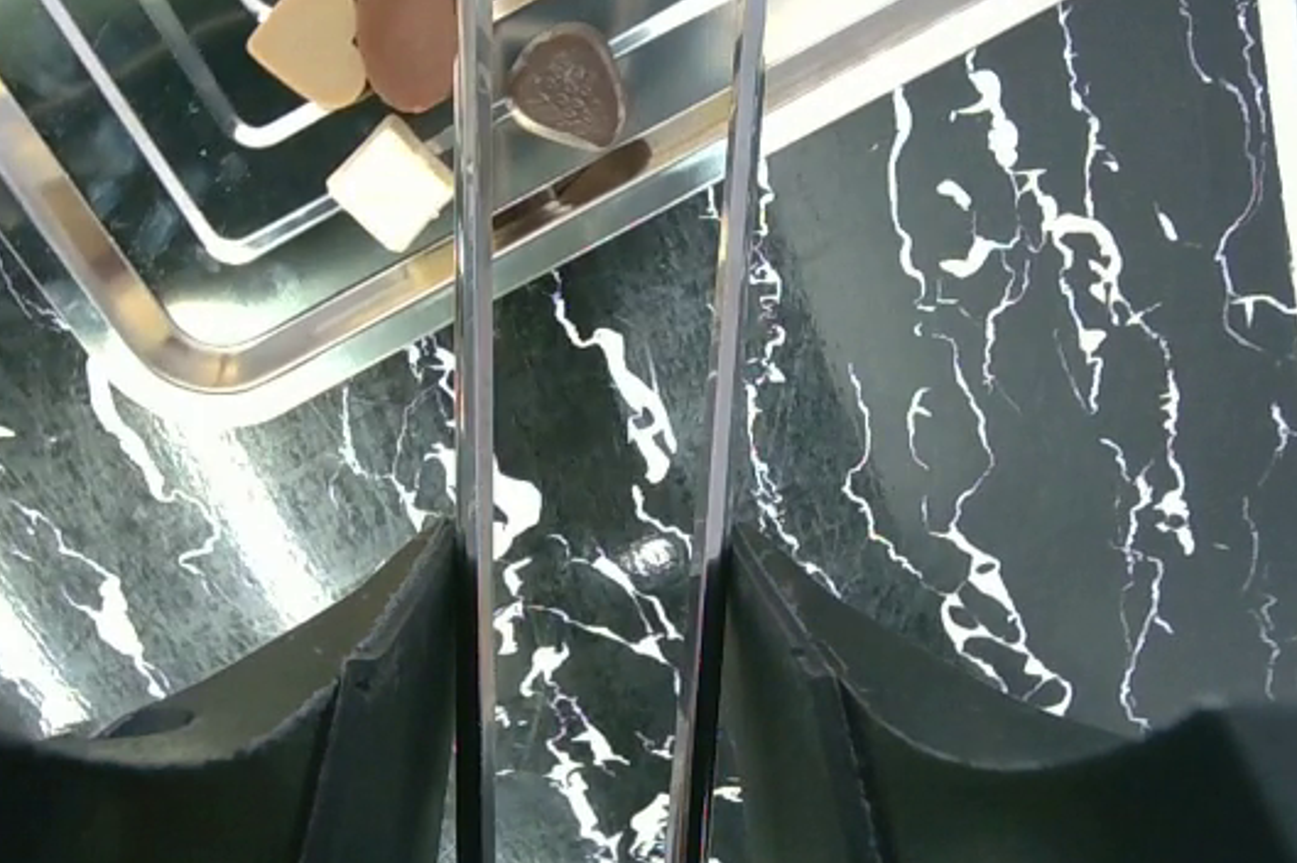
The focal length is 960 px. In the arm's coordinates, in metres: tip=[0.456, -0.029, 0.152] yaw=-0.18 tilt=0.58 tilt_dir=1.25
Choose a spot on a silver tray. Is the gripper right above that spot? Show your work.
Silver tray: at (109, 123)
Going straight down, the gripper lands at: (554, 344)
Gap right in the image ≈ -0.115 m
Gap up in the image ≈ 0.064 m
Image right, in the arm's axes = (cos(yaw), sin(yaw)) = (cos(-0.18), sin(-0.18)) = (0.984, -0.179)
Image up, in the arm's axes = (-sin(yaw), cos(yaw)) = (0.179, 0.984)
Move = gap right × image right + gap up × image up = -0.115 × (0.984, -0.179) + 0.064 × (0.179, 0.984) = (-0.102, 0.084) m
New position = tip + move = (0.456, -0.029) + (-0.102, 0.084) = (0.354, 0.055) m
Distance to move = √((-0.102)² + 0.084²) = 0.132 m
Lined up (within 0.02 m)? 0.132 ≥ 0.02, so no
